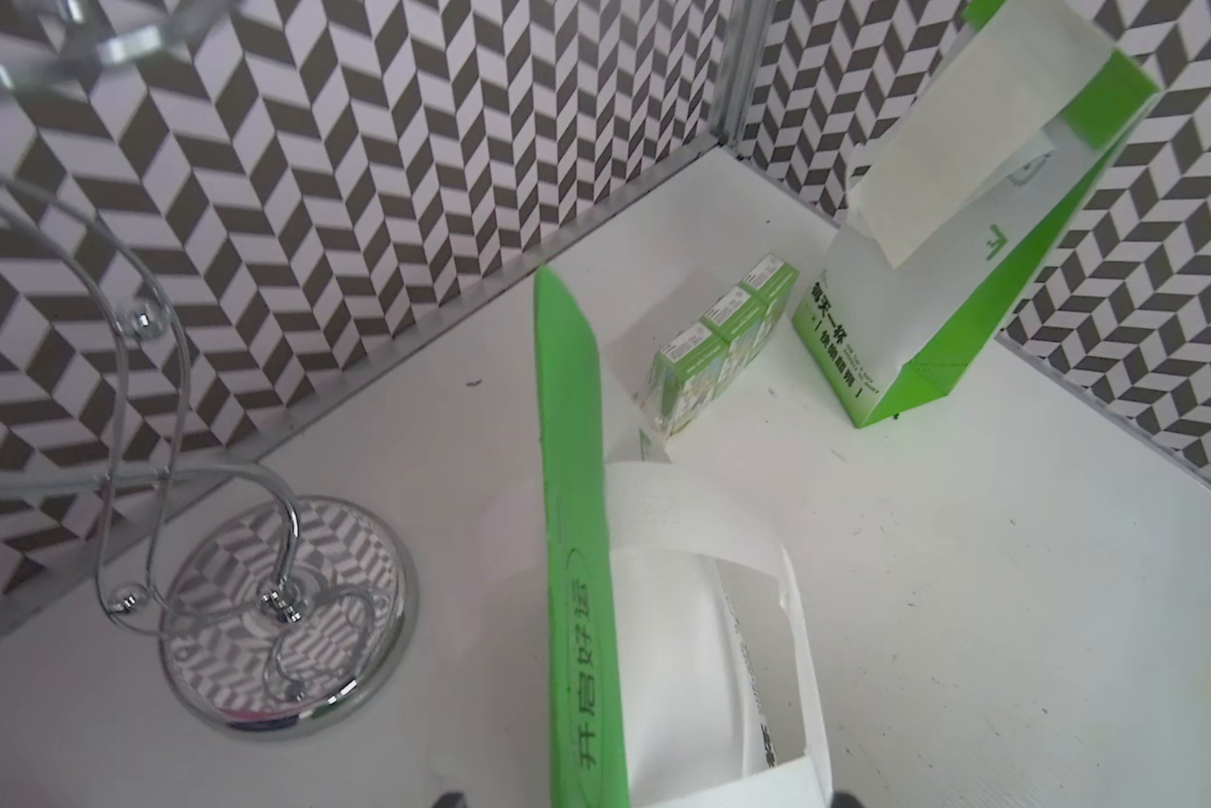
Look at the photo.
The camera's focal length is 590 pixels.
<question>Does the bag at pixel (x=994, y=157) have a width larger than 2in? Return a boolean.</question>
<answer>True</answer>
